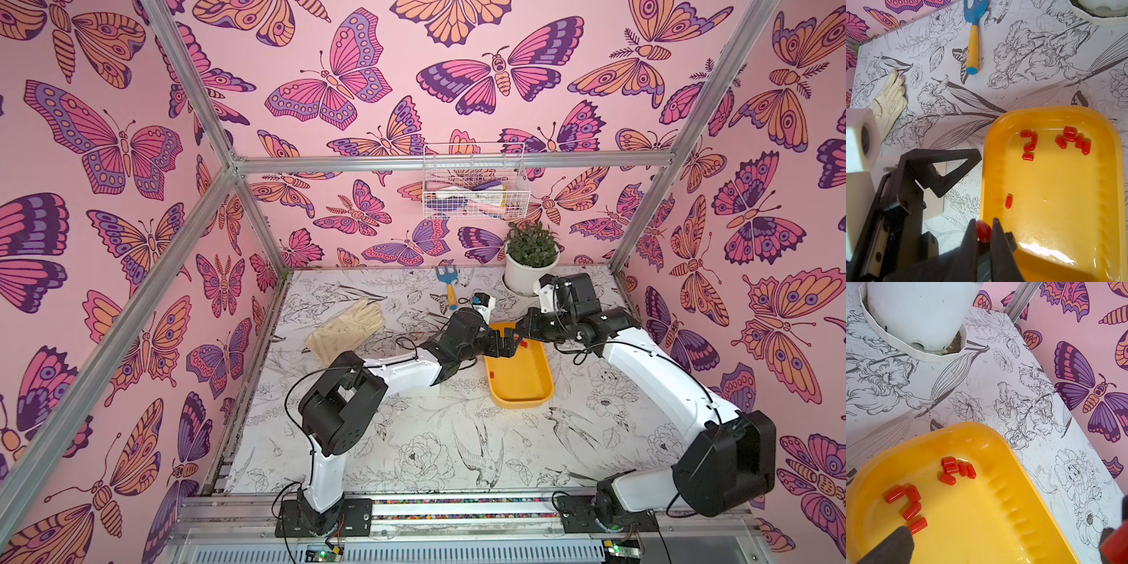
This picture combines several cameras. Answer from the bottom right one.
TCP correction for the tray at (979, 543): 0.032 m left, 0.125 m down
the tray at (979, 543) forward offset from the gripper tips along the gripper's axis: 0.083 m
